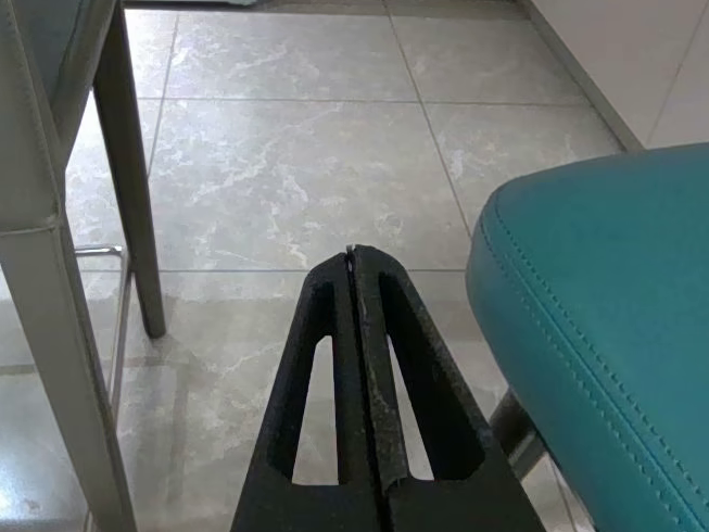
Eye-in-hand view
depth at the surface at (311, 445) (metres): 0.90
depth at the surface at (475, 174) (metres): 1.41
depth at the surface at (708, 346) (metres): 0.25
